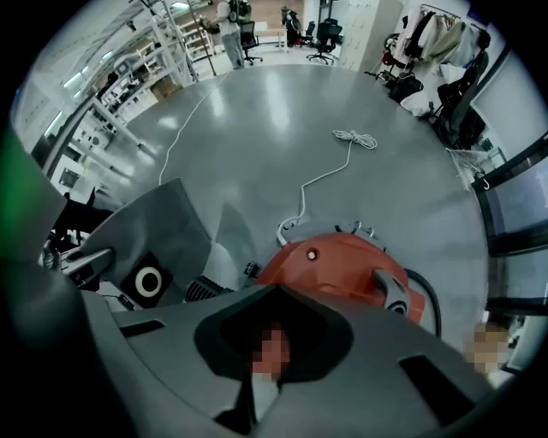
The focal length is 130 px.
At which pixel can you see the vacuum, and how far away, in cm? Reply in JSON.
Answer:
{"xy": [338, 267], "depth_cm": 11.6}

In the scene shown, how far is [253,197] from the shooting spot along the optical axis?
0.60m

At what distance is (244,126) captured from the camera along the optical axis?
2.421ft

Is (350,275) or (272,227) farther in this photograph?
(272,227)

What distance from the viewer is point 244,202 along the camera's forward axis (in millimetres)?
600

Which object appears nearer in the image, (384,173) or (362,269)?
(362,269)

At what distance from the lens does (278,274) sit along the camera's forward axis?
4.72 inches

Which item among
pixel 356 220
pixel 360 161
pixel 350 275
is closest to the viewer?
pixel 350 275

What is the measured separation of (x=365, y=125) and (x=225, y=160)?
39.83 inches

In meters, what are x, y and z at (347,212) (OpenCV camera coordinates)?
(0.333, -0.048, 0.561)

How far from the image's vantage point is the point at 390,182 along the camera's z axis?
23.22 inches

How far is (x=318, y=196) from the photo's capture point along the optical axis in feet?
1.93

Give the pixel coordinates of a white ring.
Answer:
(148,281)

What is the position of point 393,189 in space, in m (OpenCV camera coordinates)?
(0.669, -0.190, 0.579)

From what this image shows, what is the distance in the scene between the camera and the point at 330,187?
59.5 centimetres

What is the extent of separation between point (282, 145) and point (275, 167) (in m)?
0.16

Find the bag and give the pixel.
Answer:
(163, 218)

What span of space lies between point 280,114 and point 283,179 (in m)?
0.56

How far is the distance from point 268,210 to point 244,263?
0.827ft

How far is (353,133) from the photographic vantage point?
63.9cm
